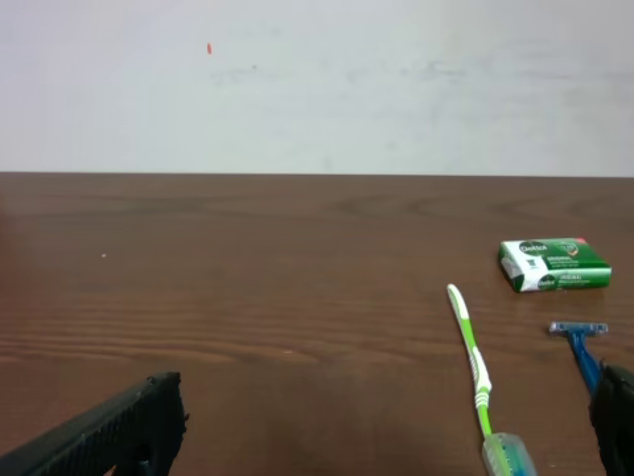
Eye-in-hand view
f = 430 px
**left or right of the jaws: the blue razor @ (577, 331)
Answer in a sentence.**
The blue razor @ (577, 331) is positioned to the gripper's right.

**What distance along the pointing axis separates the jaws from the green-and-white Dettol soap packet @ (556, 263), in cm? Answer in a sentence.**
Depth-wise, along the approach, the green-and-white Dettol soap packet @ (556, 263) lies in front of the fingers by 26.6 centimeters.

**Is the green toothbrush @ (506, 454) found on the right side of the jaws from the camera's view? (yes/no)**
yes

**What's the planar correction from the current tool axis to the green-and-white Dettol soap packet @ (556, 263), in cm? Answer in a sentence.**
The in-plane displacement from the gripper axis to the green-and-white Dettol soap packet @ (556, 263) amounts to 15.9 centimeters right and 11.8 centimeters down.

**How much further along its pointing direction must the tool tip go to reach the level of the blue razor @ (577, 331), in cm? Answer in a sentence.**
Measured along the approach axis, the fingertips are short of the blue razor @ (577, 331) by 20.2 centimeters.

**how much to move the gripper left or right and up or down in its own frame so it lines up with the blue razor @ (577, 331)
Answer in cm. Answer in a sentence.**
The in-plane displacement from the gripper axis to the blue razor @ (577, 331) amounts to 15.7 centimeters right and 14.3 centimeters down.

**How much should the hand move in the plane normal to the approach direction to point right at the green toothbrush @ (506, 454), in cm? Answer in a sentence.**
The alignment correction needed for the green toothbrush @ (506, 454) in the tool frame is 7.3 centimeters right and 14.7 centimeters down.

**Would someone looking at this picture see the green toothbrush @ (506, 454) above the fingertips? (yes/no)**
No.

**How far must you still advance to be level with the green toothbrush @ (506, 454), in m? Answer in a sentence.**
The along-axis distance from the fingertips to the green toothbrush @ (506, 454) works out to 0.095 meters.

